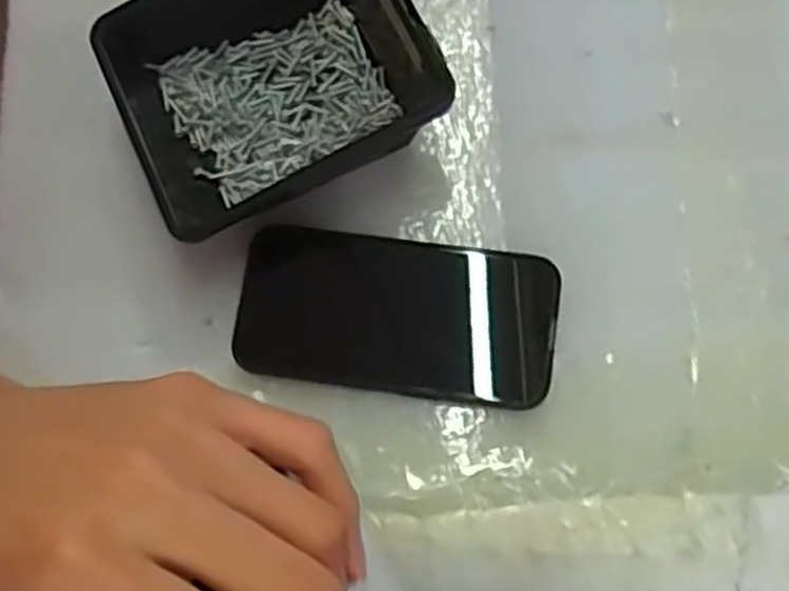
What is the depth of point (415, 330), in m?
0.386
